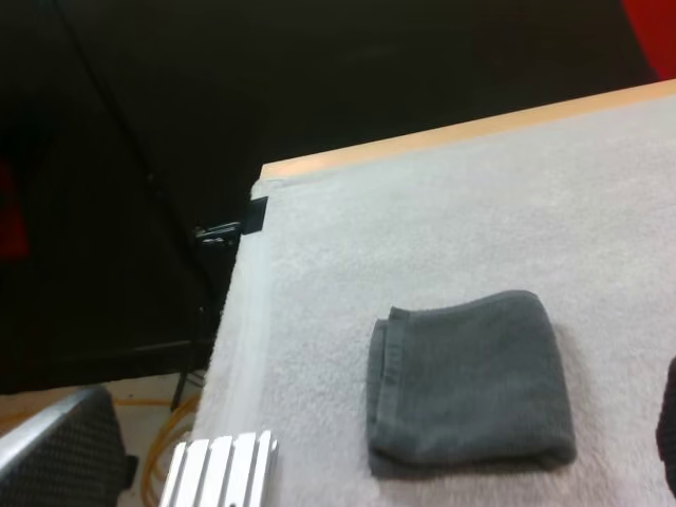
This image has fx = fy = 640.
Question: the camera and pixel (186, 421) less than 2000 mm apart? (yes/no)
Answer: Yes

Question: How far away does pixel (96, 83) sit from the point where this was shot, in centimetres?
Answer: 100.2 cm

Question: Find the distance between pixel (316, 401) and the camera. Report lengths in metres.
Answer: 0.523 m

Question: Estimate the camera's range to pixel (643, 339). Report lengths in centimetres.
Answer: 48.9 cm

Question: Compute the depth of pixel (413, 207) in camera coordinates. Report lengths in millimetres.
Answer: 694 mm

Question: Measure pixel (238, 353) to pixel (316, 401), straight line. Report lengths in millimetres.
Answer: 106 mm

